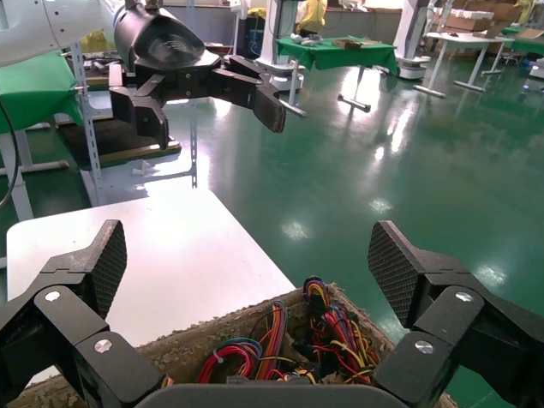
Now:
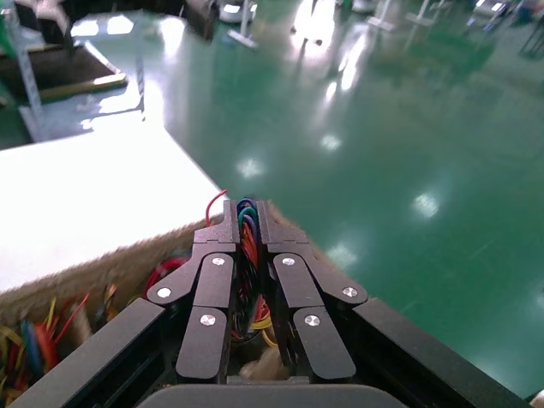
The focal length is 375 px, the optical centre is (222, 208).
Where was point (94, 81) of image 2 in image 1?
[150, 147]
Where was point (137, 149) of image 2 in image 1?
[189, 215]
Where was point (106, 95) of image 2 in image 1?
[161, 160]
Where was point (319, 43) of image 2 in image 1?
[366, 109]
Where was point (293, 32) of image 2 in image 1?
[340, 99]
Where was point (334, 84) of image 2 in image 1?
[382, 149]
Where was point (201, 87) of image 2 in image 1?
[249, 151]
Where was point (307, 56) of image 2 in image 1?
[355, 121]
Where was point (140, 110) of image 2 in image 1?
[192, 175]
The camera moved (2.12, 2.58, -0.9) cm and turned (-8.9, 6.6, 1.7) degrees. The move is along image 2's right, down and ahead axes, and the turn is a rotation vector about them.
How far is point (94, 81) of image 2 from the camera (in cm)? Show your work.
In image 1: (150, 147)
Lens distortion: small
Corrected for the turn = (150, 147) rotated by (8.9, -6.6, -1.7) degrees = (97, 85)
Shift in y = 85 − 81 = 4 px, too small to triangulate
Depth by eye ≈ 165.7 cm
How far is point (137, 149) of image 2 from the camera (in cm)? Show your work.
In image 1: (189, 215)
Lens distortion: small
Corrected for the turn = (189, 215) rotated by (8.9, -6.6, -1.7) degrees = (144, 158)
Shift in y = 158 − 149 = 9 px, too small to triangulate
Depth by eye ≈ 103.1 cm
